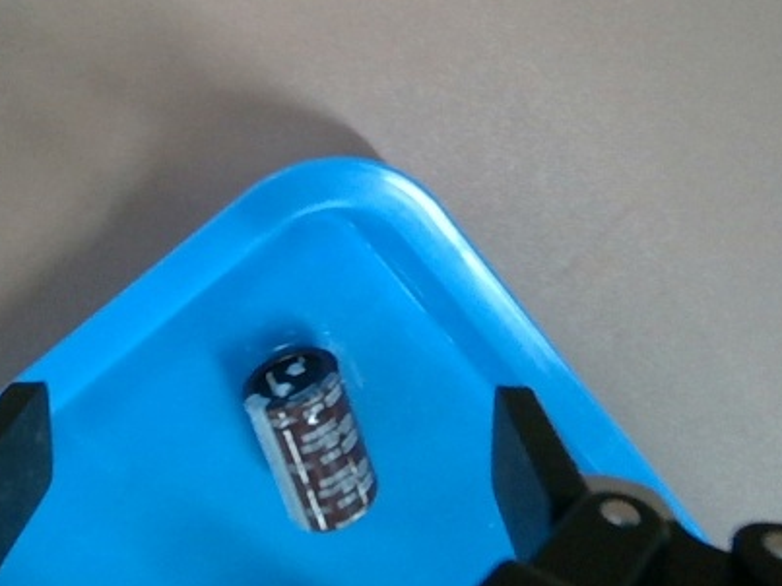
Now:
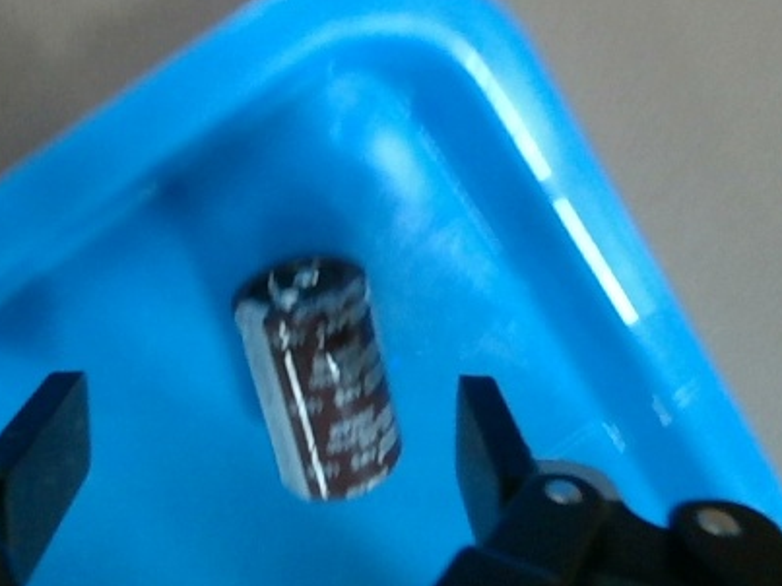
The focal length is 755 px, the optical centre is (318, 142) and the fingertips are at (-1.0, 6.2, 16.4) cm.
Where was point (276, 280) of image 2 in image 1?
[273, 374]
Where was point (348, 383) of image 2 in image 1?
[330, 447]
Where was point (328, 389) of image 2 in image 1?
[316, 453]
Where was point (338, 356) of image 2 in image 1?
[322, 428]
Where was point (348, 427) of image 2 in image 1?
[333, 479]
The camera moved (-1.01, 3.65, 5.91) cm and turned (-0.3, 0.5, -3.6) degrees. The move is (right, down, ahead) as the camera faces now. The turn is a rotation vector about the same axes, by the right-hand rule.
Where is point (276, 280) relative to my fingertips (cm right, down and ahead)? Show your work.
Same point in image 1: (273, 374)
Lens distortion: small
Corrected for the turn = (273, 374) rotated by (0.3, -0.5, 3.6) degrees = (252, 366)
Shift in y = 366 - 280 = 86 px
Pixels from centre = 366 - 142 = 224 px
Depth = (focal length * move down - pixels from centre * move ahead) / shift = (755 * 3.65 - 224 * 5.91) / 86 = (2755.75 - 1323.84) / 86 = 1431.91 / 86 = 16.7 cm
Right of the camera = (x - centre x) * depth / focal length = (276 - 318) * 16.7 / 755 = -0.9 cm
Down from the camera = (y - centre y) * depth / focal length = (280 - 142) * 16.7 / 755 = 3.1 cm
Offset = (right, down, depth) - fingertips = (-0.9, 3.1, 16.7) - (-1.0, 6.2, 16.4) = (0.1, -3.1, 0.3) cm
Between the fingers? no
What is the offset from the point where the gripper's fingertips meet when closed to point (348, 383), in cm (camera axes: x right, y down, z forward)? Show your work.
Same point in image 1: (330, 447)
Lens distortion: small
Corrected for the turn = (330, 447) rotated by (0.3, -0.5, 3.6) degrees = (304, 442)
Shift in y = 442 - 383 = 59 px
Pixels from centre = 442 - 142 = 300 px
Depth = (focal length * move down - pixels from centre * move ahead) / shift = (755 * 3.65 - 300 * 5.91) / 59 = (2755.75 - 1773) / 59 = 982.75 / 59 = 16.7 cm
Right of the camera = (x - centre x) * depth / focal length = (348 - 318) * 16.7 / 755 = 0.7 cm
Down from the camera = (y - centre y) * depth / focal length = (383 - 142) * 16.7 / 755 = 5.3 cm
Offset = (right, down, depth) - fingertips = (0.7, 5.3, 16.7) - (-1.0, 6.2, 16.4) = (1.7, -0.9, 0.3) cm
Between the fingers? yes
